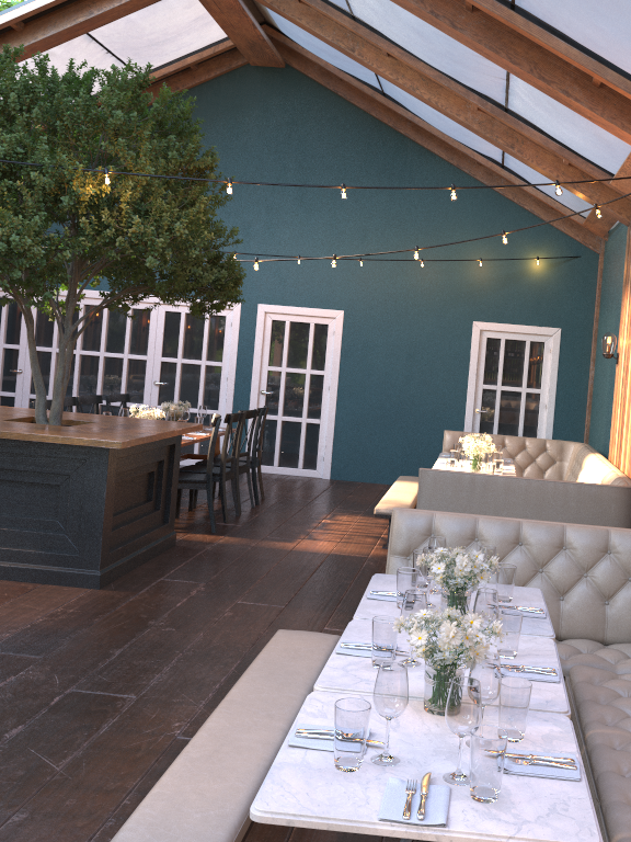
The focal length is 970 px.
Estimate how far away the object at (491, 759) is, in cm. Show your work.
Edge pixels: (491, 726), (480, 802)
Real size ≈ 18.4 cm
Size in pixels = √((491 − 480)² + (802 − 726)²) = 77 px
Distance = focal length × real size / size in pixels = 970 × 18.4 / 77 = 231.8 cm
